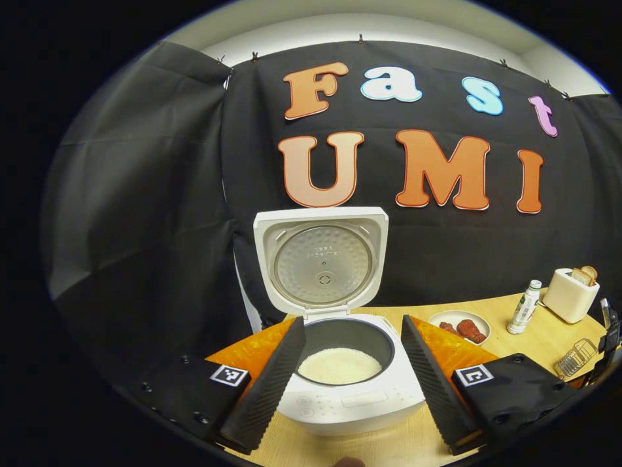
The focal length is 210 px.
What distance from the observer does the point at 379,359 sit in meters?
0.351

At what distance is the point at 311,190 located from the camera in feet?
2.560

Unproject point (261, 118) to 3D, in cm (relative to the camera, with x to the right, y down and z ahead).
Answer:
(-25.0, -57.9, 80.4)

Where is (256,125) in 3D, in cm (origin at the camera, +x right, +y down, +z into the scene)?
(-27.2, -54.3, 81.0)

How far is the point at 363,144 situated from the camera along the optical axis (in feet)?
2.162

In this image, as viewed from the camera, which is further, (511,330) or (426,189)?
(426,189)

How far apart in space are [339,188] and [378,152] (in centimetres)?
20.1

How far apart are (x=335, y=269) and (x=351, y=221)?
11.8cm

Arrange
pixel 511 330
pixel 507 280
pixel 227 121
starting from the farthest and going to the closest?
pixel 227 121
pixel 507 280
pixel 511 330

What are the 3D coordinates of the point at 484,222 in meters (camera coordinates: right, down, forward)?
(0.603, -0.049, 0.548)

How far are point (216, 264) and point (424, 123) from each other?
1027mm

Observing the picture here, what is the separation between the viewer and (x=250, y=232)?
93.0 cm

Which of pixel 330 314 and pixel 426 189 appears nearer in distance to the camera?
pixel 330 314

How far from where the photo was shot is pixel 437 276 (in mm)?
660

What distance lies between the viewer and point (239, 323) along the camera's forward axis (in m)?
0.950

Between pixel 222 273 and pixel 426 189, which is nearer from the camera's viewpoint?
pixel 426 189

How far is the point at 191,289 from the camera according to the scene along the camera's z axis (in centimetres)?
68.8

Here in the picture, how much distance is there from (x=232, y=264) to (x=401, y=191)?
2.666 ft

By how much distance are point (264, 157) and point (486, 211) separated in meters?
0.906

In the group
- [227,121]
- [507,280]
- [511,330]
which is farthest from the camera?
[227,121]

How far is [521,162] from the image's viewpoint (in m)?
0.438

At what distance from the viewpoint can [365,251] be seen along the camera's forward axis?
15.28 inches

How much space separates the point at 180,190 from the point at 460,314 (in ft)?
3.544
